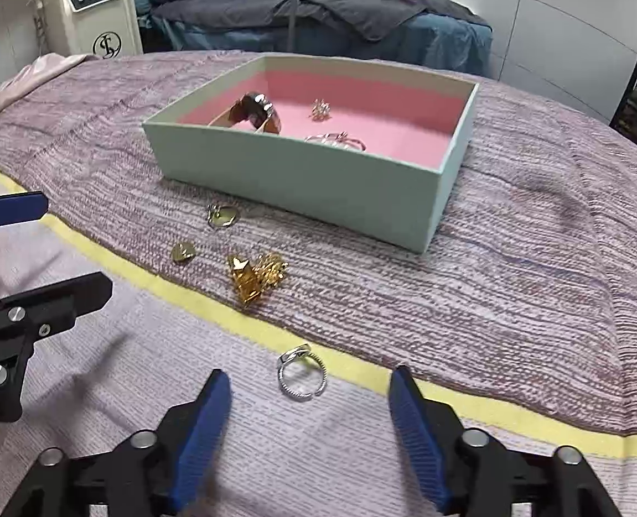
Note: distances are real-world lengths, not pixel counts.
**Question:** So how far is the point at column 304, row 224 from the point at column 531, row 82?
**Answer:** About 1290 millimetres, straight-line.

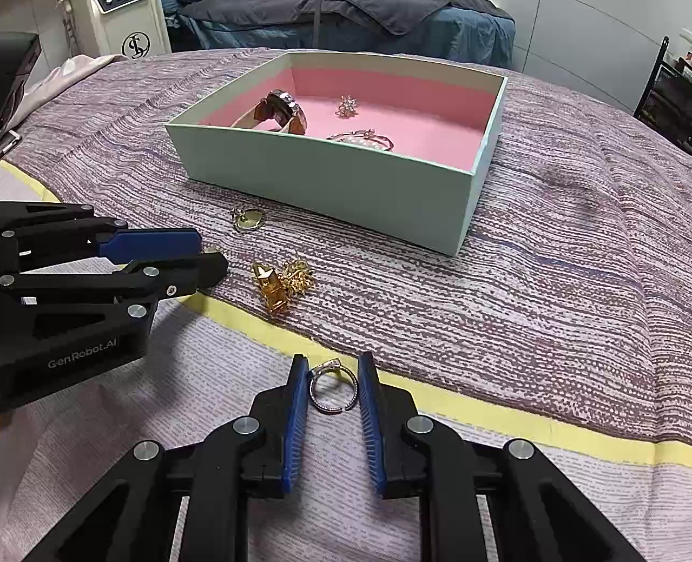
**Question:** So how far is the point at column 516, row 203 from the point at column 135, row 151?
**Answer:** About 309 millimetres, straight-line.

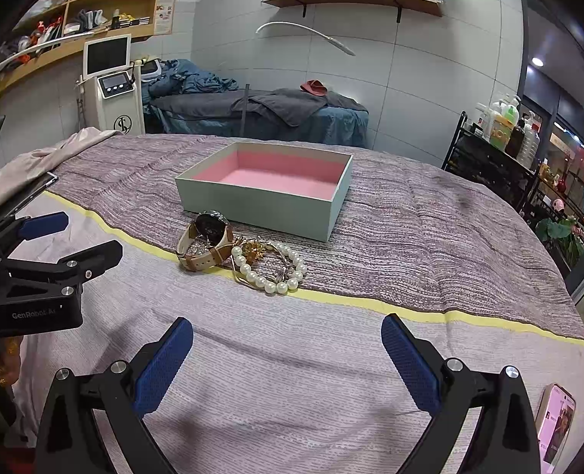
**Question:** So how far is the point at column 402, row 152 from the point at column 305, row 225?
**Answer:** About 1274 millimetres, straight-line.

